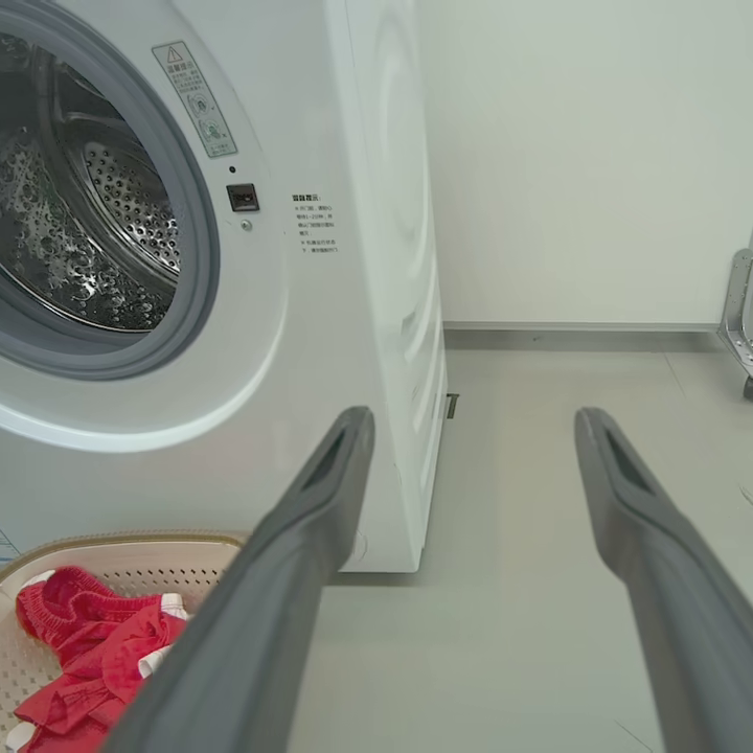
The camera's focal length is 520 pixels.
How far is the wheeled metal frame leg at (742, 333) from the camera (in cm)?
95.8
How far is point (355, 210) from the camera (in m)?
0.382
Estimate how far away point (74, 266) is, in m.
0.705
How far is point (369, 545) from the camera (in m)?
0.575
